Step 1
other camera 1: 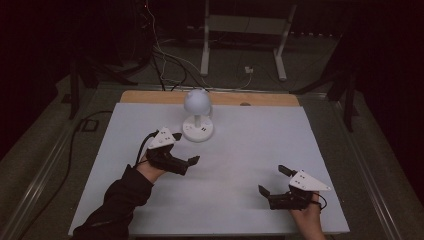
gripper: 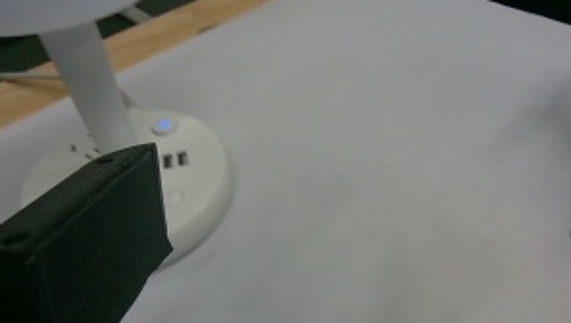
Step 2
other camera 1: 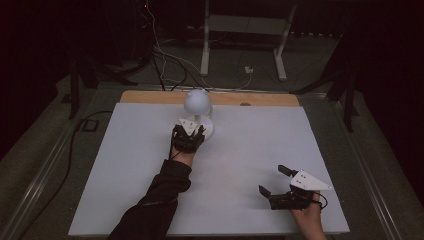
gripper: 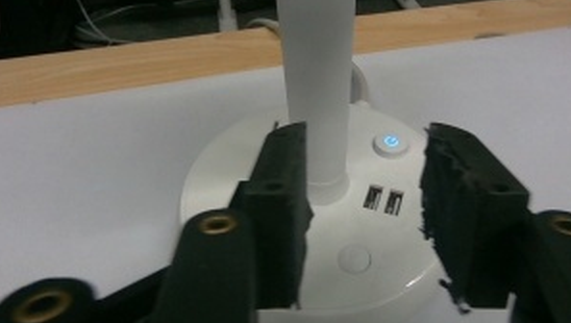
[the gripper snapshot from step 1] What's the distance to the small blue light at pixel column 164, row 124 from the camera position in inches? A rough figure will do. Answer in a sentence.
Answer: The small blue light at pixel column 164, row 124 sits about 11 inches away.
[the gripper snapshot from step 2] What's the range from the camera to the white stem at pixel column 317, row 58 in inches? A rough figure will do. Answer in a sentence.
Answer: It's 5 inches away.
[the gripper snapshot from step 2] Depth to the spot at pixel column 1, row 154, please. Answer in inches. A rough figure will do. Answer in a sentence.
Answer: It's about 10 inches away.
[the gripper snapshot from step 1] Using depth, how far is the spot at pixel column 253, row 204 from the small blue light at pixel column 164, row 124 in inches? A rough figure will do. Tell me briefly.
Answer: About 3 inches apart.
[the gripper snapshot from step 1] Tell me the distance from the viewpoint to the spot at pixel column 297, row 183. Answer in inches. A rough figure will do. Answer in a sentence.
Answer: I'd estimate 11 inches.
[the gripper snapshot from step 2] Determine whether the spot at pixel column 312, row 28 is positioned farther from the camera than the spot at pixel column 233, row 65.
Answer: No
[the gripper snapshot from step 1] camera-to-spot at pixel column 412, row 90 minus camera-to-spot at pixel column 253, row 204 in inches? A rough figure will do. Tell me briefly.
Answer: 3 inches.
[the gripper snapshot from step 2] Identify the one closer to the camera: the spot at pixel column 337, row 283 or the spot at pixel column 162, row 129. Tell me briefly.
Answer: the spot at pixel column 337, row 283
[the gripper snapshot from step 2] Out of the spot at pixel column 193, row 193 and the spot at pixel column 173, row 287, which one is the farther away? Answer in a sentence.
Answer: That would be the spot at pixel column 193, row 193.
